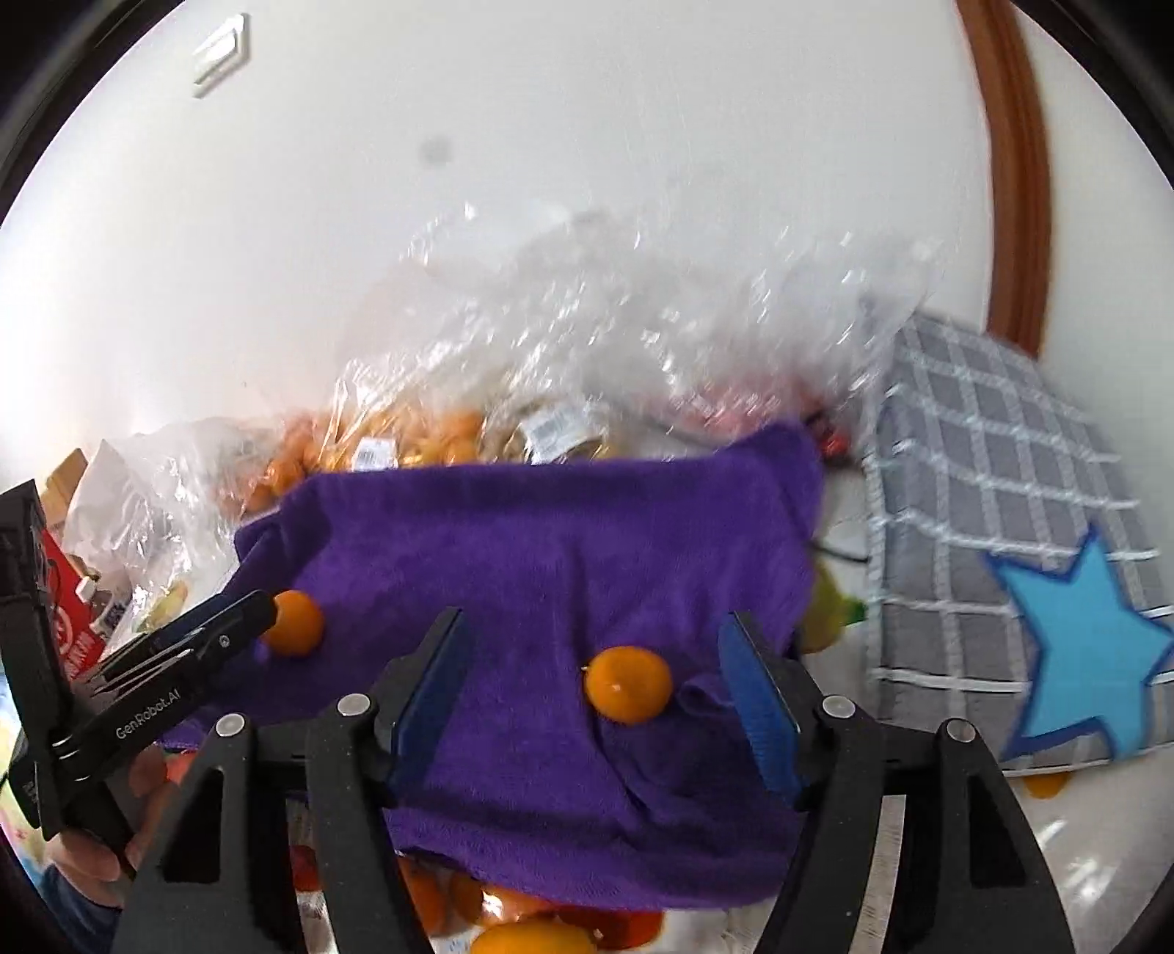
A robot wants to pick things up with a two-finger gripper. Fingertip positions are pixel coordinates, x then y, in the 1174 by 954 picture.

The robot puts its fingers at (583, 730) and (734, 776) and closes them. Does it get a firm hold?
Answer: No

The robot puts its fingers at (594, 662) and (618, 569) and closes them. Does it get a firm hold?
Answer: No

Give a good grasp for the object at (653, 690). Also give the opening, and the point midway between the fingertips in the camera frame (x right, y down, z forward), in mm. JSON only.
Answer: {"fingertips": [[622, 642], [638, 752]], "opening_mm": 53, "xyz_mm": [14, 80, 173]}

